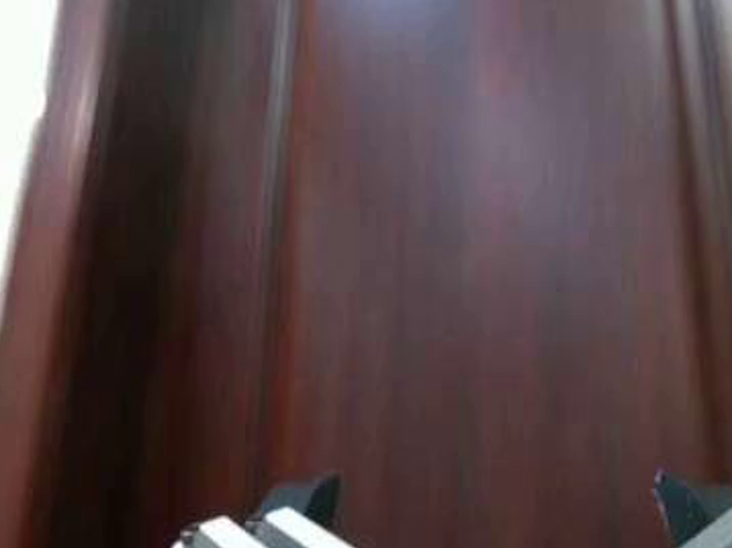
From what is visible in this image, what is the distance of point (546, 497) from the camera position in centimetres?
44.4

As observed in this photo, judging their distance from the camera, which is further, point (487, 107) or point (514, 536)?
point (487, 107)

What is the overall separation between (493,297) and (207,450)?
253 mm

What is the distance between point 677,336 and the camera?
427 millimetres

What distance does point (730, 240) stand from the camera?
42.4 cm

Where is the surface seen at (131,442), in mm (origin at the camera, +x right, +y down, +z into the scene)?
(-184, 101, 565)

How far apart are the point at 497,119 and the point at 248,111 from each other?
24.9 centimetres

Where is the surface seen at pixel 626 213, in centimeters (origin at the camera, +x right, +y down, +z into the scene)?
(19.3, -3.4, 46.6)

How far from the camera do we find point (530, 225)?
500mm

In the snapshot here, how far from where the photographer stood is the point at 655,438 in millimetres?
419

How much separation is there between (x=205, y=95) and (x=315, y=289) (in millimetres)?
221

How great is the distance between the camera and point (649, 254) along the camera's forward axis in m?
0.45

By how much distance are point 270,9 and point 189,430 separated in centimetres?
31.9

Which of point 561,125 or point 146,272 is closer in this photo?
point 561,125

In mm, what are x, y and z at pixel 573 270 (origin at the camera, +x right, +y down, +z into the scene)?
(155, -2, 475)

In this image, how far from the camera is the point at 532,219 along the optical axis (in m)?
0.50

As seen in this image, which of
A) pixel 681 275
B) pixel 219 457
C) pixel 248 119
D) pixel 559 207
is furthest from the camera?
pixel 248 119

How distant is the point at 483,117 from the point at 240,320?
242 mm

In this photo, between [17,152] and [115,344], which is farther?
[17,152]

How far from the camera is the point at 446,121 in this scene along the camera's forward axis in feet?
1.84

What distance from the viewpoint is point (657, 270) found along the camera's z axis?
0.45m

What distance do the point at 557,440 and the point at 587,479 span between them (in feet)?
0.10

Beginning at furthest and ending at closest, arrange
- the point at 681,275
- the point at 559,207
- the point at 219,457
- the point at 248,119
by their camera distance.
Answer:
the point at 248,119 → the point at 219,457 → the point at 559,207 → the point at 681,275
